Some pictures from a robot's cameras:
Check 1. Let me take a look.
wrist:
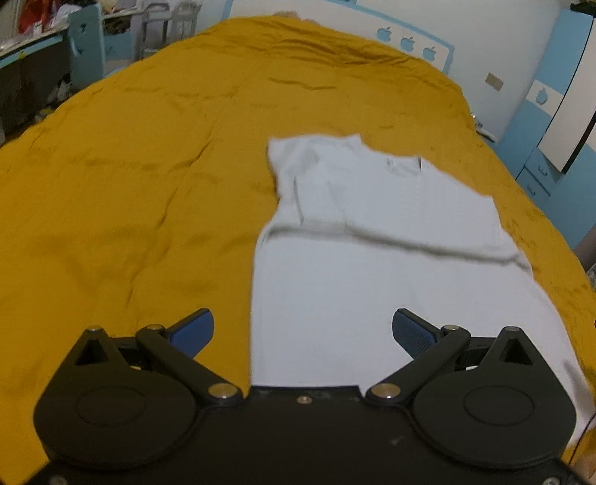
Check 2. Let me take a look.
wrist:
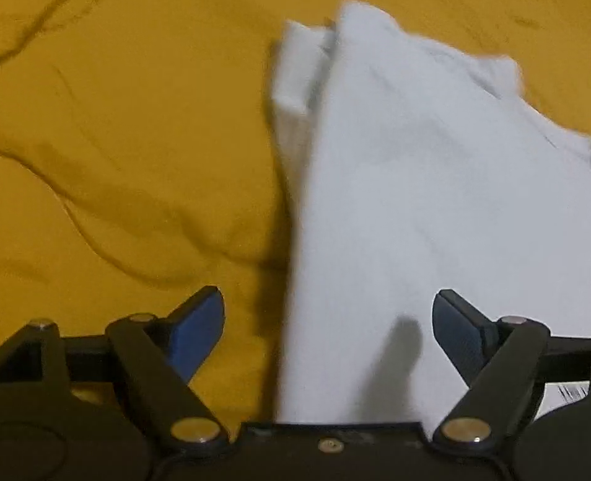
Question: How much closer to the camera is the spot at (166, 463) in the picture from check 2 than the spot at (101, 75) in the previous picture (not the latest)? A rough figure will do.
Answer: 23 inches

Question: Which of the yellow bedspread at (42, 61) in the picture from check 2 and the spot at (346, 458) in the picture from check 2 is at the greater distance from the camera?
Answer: the yellow bedspread at (42, 61) in the picture from check 2

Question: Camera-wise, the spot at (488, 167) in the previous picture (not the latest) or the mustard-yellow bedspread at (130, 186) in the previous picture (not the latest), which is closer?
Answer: the mustard-yellow bedspread at (130, 186) in the previous picture (not the latest)

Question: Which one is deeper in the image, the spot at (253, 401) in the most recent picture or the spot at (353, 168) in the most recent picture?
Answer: the spot at (353, 168) in the most recent picture

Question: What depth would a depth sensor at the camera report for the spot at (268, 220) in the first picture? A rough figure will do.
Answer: approximately 12 inches

